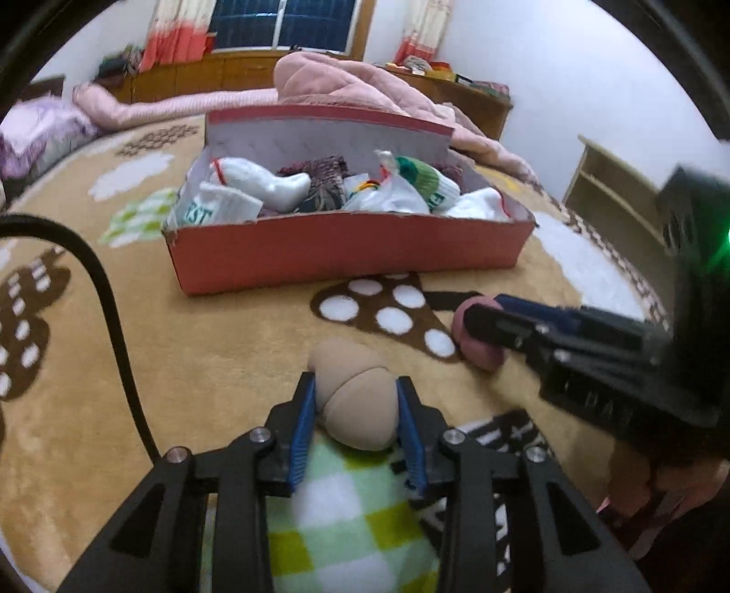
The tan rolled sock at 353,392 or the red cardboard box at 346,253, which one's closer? The tan rolled sock
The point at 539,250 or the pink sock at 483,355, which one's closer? The pink sock at 483,355
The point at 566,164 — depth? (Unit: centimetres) Roughly 111.3 centimetres
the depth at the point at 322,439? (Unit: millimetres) Roughly 111 millimetres
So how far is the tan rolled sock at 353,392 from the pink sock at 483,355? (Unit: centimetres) Roughly 8.2 centimetres
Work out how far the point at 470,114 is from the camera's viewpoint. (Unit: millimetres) Roughly 1648 millimetres
